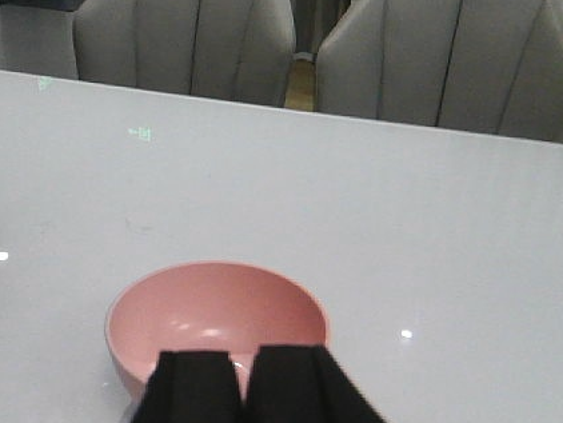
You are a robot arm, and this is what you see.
From where the picture was taken, the surface at (x=278, y=30) is about 121.3cm away.
In this image, the depth of the surface at (x=527, y=303) is roughly 53.3cm.
Of the surface at (x=296, y=399) and the surface at (x=332, y=34), the one nearer the lens is the surface at (x=296, y=399).
Of the surface at (x=102, y=35) and the surface at (x=411, y=371), the shallower in depth is the surface at (x=411, y=371).
The distance from the camera to the surface at (x=187, y=8) comes out to 131.9cm.
The distance from the surface at (x=187, y=8) to the surface at (x=278, y=30) is 22.5cm.
